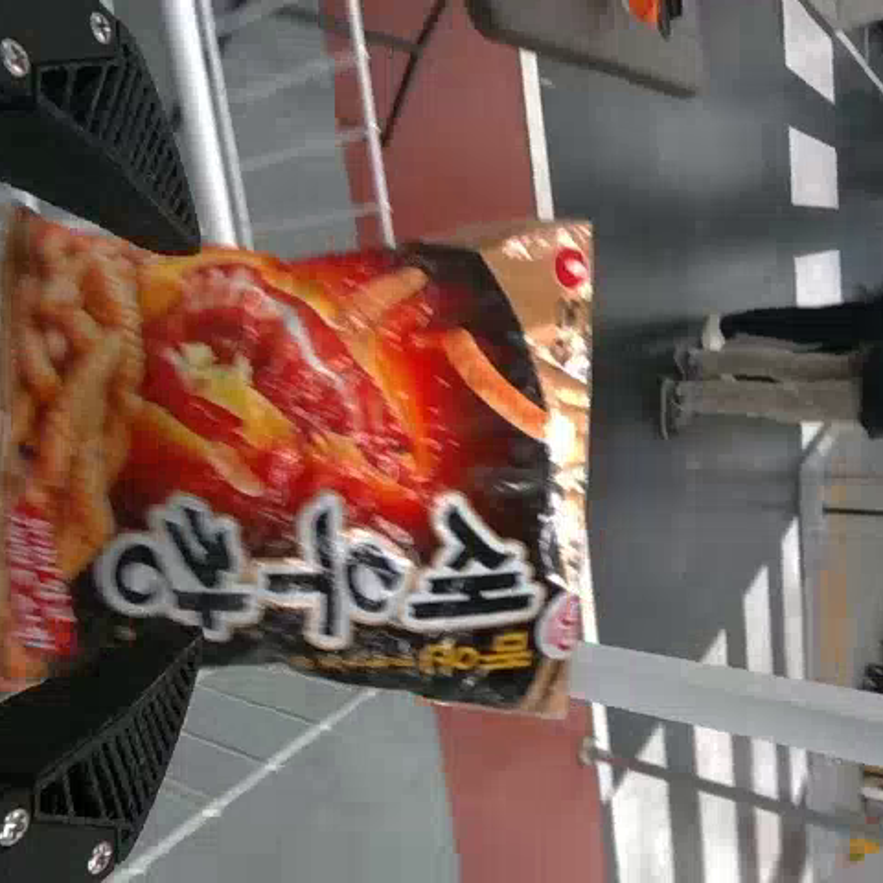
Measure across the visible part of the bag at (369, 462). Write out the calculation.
Actual size ≈ 18.5 cm
Endpoints: (1, 452), (586, 469)
Size in the image = sqrt((586 - 1)^2 + (469 - 452)^2) = 585 px
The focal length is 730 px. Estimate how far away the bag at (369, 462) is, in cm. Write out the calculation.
Distance from the camera = focal length * actual size / size in the image = 730 * 18.5 / 585 = 23.1 cm
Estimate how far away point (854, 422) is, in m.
2.86
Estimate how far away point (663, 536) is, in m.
3.21
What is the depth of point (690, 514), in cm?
344.3
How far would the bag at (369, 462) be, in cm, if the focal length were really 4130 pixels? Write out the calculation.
Distance from the camera = focal length * actual size / size in the image = 4130 * 18.5 / 585 = 130.6 cm
